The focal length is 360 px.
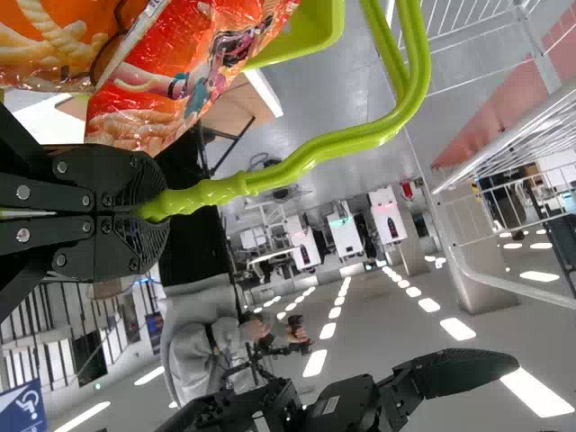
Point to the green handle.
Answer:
(315, 151)

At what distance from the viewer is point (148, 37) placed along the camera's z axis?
0.196 metres

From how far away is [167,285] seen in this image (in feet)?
5.517

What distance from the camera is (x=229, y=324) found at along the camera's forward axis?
63.79 inches

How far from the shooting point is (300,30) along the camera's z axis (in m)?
0.390

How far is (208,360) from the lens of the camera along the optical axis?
5.172 ft

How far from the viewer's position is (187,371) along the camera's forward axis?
1.547m
